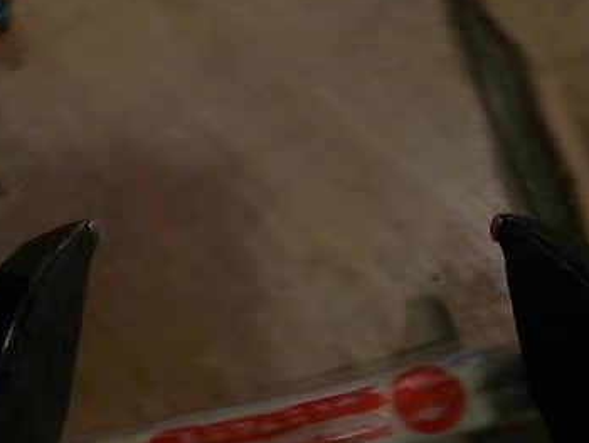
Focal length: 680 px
**Question:** How much distance separates the camera from the spot at pixel (130, 270)? Measure in inches. Just the number.
**Answer:** 4.7

**Question:** Is the gap between the camera and the spot at pixel (224, 352) smaller than 3 in? Answer yes or no.
**Answer:** No.

**Question:** What's the camera depth reading for the point @ (278, 423)? Measure in inches. Just the number.
**Answer:** 4.1

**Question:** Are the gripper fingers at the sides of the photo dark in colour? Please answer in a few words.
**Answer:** Yes, they are dark.

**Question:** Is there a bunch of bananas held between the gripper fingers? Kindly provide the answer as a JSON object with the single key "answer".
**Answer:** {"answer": "no"}

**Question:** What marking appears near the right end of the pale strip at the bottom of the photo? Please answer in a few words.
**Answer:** A red circular marking

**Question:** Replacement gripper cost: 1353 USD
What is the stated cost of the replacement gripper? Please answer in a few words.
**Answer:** 1353 USD

